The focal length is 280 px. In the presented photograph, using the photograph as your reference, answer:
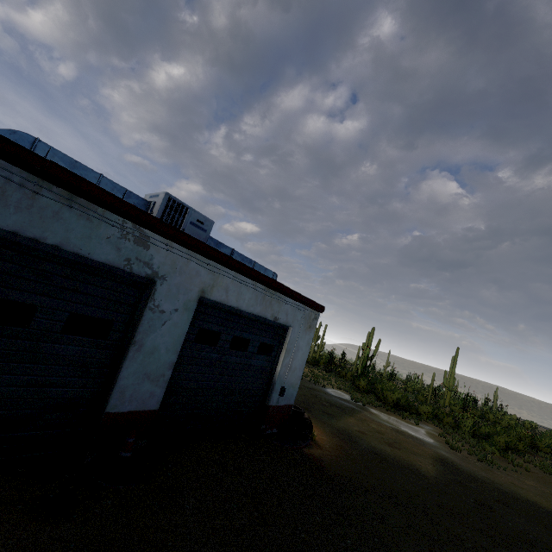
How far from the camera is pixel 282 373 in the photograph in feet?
27.8

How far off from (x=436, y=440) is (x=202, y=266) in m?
20.0

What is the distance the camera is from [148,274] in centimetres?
498

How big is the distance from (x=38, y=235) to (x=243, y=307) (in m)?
4.16

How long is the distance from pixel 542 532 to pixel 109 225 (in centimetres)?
1437

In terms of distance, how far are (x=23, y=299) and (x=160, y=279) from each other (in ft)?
6.28

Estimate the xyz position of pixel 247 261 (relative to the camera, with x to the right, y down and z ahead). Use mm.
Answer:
(-883, -435, 8438)

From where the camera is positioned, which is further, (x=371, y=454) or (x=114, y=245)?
(x=371, y=454)

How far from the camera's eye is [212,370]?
21.7 ft

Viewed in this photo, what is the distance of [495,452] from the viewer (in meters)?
19.5

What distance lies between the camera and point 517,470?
15930mm

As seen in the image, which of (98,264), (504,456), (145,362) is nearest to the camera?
(98,264)

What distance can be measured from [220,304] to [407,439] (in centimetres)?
1420

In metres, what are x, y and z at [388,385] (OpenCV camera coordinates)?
(12.76, 12.37, 31.30)

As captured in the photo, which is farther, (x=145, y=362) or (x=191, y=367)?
(x=191, y=367)

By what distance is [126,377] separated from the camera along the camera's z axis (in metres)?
4.92

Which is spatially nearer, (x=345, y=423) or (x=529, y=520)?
(x=529, y=520)

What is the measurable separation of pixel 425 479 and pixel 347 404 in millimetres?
10309

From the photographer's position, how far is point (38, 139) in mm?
4551

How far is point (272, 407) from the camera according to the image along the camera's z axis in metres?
8.33

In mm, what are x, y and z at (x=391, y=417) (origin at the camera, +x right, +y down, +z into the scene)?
(8565, 10554, 20531)

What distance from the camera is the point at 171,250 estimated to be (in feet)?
17.2

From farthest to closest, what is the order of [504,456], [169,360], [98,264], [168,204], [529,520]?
1. [504,456]
2. [529,520]
3. [168,204]
4. [169,360]
5. [98,264]
